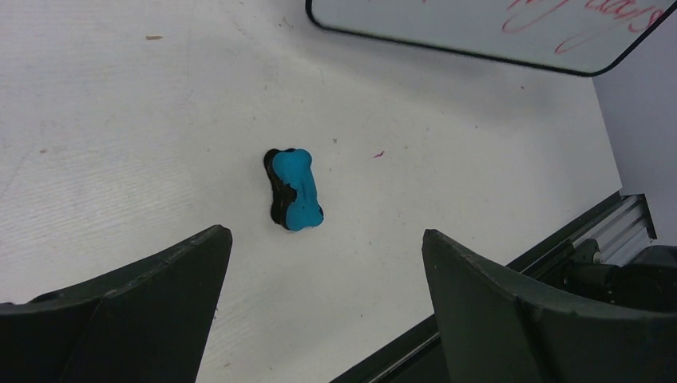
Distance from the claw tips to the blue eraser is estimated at 6 inches.
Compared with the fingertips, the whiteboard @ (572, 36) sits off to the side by 8 inches right.
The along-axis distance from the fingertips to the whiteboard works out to 9 inches.
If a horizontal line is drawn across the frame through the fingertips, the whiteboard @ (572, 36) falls above it.
